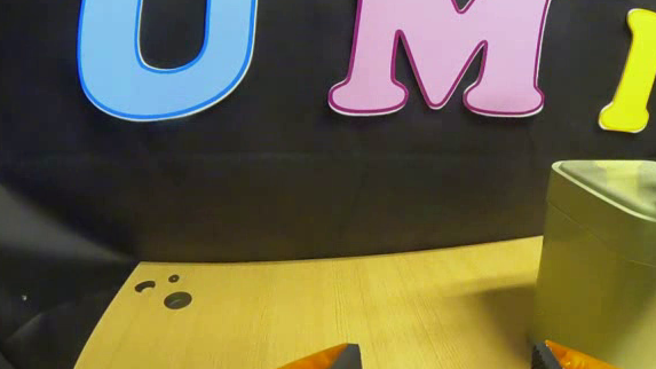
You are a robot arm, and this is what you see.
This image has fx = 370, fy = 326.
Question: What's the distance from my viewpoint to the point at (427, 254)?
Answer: The point at (427, 254) is at a depth of 0.673 m.

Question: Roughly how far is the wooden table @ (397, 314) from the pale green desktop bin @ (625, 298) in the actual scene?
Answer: Going straight from the wooden table @ (397, 314) to the pale green desktop bin @ (625, 298) covers 0.345 m.

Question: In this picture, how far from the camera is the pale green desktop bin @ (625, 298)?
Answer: In camera coordinates, the pale green desktop bin @ (625, 298) has a depth of 0.224 m.

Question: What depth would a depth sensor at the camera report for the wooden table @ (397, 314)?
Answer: As far as I can tell, the wooden table @ (397, 314) is 0.515 m from the camera.

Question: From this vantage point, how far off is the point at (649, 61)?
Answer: The distance between the camera and the point at (649, 61) comes out to 0.432 m.

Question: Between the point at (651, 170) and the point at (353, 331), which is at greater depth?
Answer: Looking at the point at (651, 170) and the point at (353, 331), the one further back is the point at (353, 331).

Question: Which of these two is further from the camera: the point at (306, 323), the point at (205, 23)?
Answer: Measured from the camera, the farther of the point at (306, 323) and the point at (205, 23) is the point at (306, 323).

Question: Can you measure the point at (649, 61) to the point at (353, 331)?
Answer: The vector from the point at (649, 61) to the point at (353, 331) has a length of 0.732 m.

